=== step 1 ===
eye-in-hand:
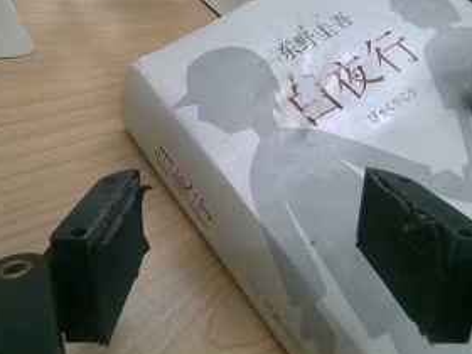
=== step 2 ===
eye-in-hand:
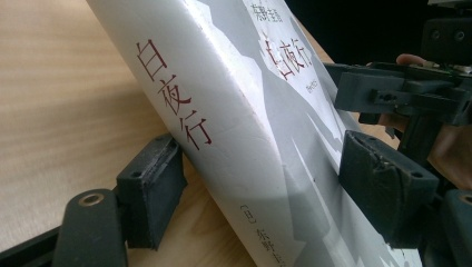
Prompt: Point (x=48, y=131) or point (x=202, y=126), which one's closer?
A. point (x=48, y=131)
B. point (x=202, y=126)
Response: B

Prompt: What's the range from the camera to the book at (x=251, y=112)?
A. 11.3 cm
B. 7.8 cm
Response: B

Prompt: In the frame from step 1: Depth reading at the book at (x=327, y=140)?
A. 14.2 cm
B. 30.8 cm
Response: A

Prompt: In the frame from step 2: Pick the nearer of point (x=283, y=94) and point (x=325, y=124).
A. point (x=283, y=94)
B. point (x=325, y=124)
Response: A

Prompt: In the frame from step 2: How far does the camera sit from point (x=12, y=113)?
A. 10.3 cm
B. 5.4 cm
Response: A

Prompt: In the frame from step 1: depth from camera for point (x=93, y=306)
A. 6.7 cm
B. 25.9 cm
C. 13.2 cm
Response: A

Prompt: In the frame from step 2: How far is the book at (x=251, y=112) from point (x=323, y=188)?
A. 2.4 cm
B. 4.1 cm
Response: B

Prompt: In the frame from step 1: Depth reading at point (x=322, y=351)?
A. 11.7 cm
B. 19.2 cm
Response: A

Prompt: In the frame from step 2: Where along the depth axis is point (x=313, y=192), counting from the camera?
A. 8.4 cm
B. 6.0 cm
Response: A

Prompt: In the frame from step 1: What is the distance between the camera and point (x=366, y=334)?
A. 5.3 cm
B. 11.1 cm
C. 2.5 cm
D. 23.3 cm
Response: B

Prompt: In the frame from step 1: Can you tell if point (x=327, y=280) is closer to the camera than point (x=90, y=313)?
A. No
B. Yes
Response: A

